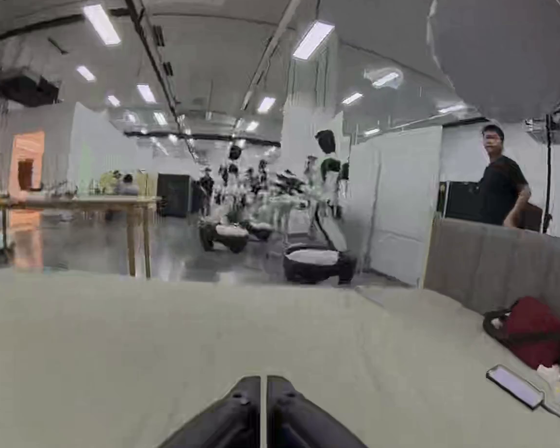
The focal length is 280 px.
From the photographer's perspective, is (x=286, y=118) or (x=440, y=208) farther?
(x=286, y=118)

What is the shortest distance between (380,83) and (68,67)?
358.74 inches

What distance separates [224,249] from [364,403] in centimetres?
359.5

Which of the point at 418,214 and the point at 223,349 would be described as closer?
the point at 223,349

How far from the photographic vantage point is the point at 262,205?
16.982 feet

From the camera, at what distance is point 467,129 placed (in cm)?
631.6

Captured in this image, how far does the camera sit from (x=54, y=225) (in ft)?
16.713

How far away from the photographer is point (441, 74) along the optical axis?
6.458 metres

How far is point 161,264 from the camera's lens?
305.6 cm

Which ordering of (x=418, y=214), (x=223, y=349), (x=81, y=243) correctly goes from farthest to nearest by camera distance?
1. (x=81, y=243)
2. (x=418, y=214)
3. (x=223, y=349)

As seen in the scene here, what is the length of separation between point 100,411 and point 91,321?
354 mm

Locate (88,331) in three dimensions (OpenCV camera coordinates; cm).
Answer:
(-45.8, 24.5, 51.7)

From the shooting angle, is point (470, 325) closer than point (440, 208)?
Yes

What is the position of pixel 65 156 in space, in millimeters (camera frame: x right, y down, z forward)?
(-5080, -1821, 5231)

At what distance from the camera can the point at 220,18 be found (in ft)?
17.703

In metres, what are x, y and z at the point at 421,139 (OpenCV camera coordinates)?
(1.555, -0.964, 2.727)

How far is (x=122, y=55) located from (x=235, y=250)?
661.4 cm

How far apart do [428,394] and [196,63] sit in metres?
9.153

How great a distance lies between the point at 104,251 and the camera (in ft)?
11.074

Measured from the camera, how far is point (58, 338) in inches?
17.87

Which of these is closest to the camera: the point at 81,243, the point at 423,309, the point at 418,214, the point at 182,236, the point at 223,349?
the point at 223,349

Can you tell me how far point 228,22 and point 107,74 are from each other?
11.955ft

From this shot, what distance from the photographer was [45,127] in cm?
502.3
